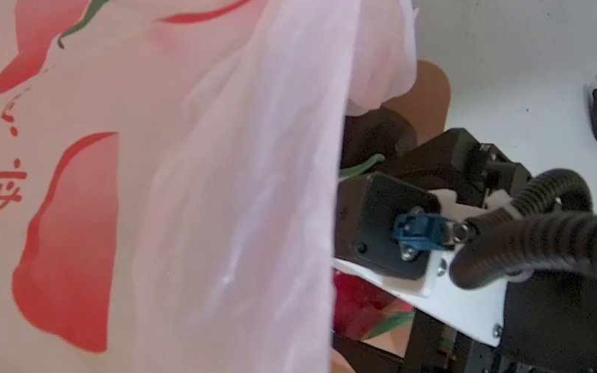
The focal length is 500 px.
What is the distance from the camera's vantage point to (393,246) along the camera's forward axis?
0.660 feet

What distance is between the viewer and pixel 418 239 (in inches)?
7.88

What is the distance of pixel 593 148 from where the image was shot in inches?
22.68

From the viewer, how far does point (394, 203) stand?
0.201m

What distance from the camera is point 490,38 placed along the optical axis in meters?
0.517

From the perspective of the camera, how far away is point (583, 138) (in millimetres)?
570

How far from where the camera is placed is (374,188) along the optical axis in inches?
7.72

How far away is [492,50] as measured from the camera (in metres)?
0.517

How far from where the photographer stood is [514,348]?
24.5cm
